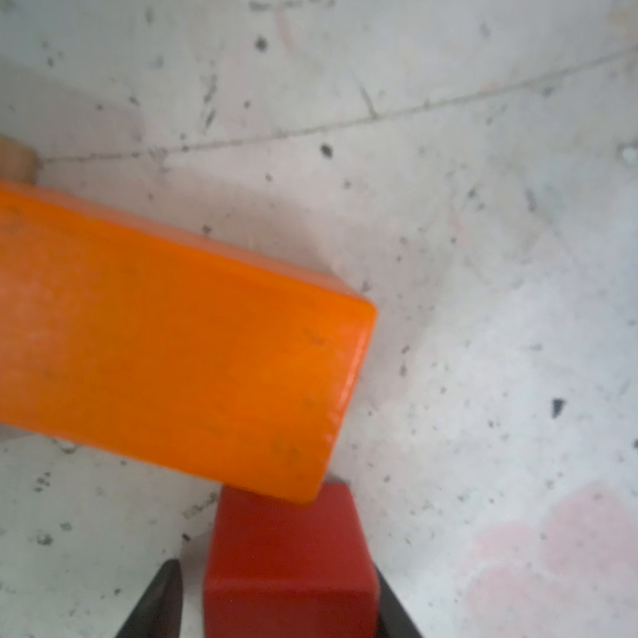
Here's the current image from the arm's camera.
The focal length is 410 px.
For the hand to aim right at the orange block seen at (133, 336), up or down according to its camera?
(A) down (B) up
B
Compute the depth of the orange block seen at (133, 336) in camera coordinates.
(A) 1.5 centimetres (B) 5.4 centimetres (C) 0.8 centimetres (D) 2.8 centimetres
B
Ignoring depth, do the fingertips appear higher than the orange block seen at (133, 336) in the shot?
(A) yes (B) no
B
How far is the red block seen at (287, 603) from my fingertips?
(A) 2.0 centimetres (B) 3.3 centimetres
B
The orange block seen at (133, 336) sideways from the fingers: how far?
1.8 centimetres to the left
